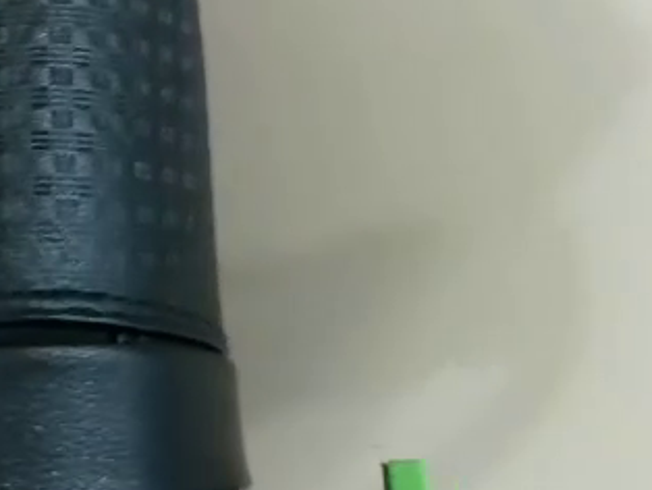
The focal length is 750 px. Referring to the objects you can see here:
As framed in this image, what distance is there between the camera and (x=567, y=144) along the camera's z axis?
17.2 centimetres

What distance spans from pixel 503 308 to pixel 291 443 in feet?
0.222

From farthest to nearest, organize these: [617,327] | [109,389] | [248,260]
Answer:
[617,327] → [248,260] → [109,389]

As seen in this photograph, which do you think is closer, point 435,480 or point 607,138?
point 607,138

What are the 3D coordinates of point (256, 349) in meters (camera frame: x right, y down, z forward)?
(-0.017, 0.026, 0.186)

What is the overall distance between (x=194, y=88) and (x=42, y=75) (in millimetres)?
26

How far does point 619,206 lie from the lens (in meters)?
0.182

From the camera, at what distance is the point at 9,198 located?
0.300 feet

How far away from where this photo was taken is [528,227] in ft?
0.594

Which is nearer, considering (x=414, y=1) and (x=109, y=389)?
(x=109, y=389)

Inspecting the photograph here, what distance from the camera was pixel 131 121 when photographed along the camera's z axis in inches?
4.00

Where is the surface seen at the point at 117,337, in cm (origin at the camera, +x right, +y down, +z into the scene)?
(-2.7, 1.2, 9.6)

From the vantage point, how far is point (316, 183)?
0.169 m

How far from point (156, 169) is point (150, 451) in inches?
1.55

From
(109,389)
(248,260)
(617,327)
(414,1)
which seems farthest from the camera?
(617,327)

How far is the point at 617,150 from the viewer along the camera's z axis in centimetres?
17.5

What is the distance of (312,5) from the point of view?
0.151 metres

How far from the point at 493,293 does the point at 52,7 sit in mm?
130

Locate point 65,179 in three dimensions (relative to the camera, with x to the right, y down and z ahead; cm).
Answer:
(-3.4, -0.9, 9.5)

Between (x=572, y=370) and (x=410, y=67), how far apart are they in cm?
9.9

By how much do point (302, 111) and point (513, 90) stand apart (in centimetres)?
4.8

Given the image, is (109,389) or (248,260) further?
(248,260)

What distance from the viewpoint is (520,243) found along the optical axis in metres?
0.183
